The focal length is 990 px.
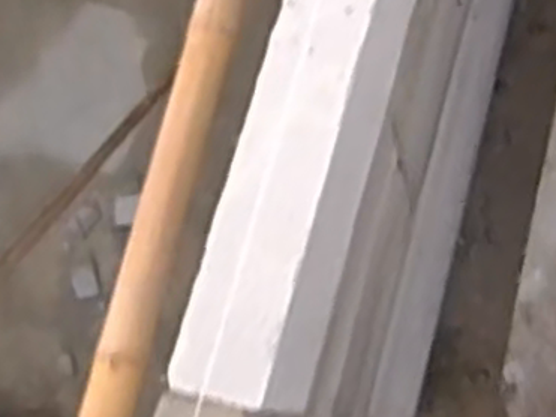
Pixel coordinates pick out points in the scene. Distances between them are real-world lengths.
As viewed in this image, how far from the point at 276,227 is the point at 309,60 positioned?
0.443 ft

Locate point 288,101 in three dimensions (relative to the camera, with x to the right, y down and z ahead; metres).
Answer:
(0.009, -0.085, 0.782)

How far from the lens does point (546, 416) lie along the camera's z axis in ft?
4.459

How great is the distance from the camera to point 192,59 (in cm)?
167.4

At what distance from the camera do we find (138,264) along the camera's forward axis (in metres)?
1.615

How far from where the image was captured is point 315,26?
2.596ft

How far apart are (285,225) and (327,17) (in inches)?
6.78

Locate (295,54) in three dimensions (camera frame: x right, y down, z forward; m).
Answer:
(0.015, -0.123, 0.789)

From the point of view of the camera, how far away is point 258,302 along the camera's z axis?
75.8 centimetres

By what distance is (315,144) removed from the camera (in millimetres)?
770

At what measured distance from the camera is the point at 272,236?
30.15 inches

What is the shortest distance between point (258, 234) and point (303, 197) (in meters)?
0.044

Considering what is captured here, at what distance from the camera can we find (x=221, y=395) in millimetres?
740

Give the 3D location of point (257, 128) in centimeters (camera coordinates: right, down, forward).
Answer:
(-1.5, -6.4, 78.6)

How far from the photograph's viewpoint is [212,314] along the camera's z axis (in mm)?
764
